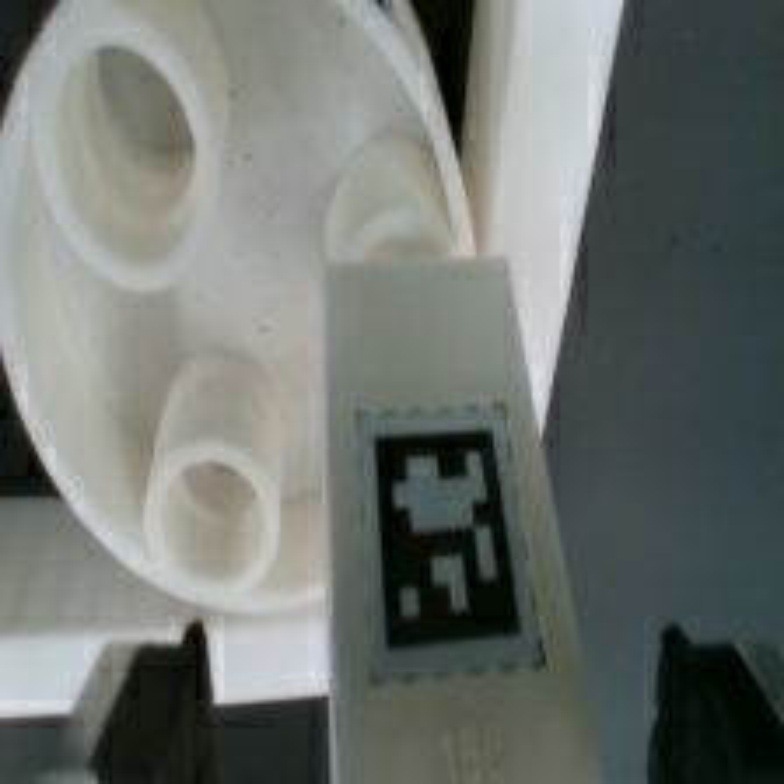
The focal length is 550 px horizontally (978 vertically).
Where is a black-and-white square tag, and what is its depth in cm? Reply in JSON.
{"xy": [446, 544], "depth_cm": 8.4}
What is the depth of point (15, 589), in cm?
15.8
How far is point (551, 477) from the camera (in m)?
0.191
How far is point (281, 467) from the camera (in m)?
0.160
